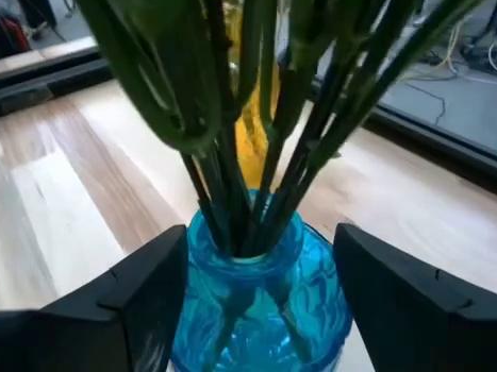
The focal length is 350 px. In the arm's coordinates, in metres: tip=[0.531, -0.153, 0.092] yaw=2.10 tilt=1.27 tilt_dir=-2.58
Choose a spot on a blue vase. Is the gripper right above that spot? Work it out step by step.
Blue vase: at (264, 322)
Spot straight below the gripper: (263, 240)
Offset right in the picture ~ -0.001 m
Offset up in the picture ~ -0.022 m
Picture right, in the arm's axes = (cos(yaw), sin(yaw)) = (cos(2.10), sin(2.10)) = (-0.505, 0.863)
Picture up, in the arm's axes = (-sin(yaw), cos(yaw)) = (-0.863, -0.505)
Move = offset right * picture right + offset up * picture up = -0.001 * (-0.505, 0.863) + (-0.022) * (-0.863, -0.505) = (0.019, 0.010) m
Target = tip + move = (0.531, -0.153) + (0.019, 0.010) = (0.550, -0.143) m
Distance to move = sqrt(0.019**2 + 0.010**2) = 0.021 m
Lined up (within 0.02 m)? 0.021 >= 0.02, so no
